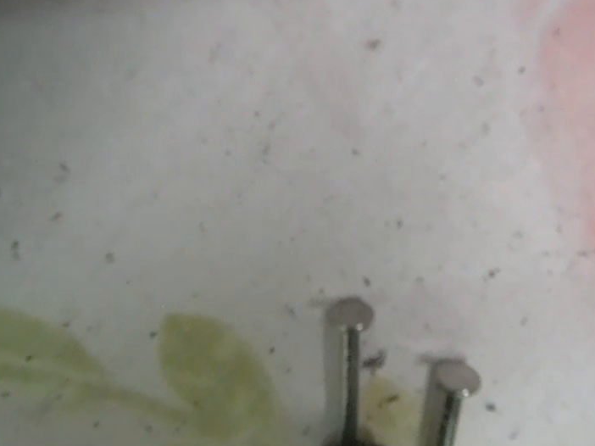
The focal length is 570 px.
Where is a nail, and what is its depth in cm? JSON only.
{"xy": [348, 315], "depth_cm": 8.9}
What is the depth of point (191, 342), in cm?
8.8
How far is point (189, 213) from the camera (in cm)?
8.2
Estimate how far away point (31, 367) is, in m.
0.087
